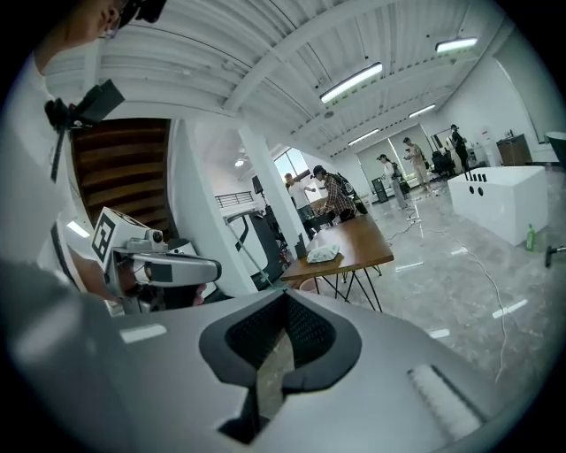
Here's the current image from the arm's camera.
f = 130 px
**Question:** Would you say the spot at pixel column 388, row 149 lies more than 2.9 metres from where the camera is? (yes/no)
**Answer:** Yes

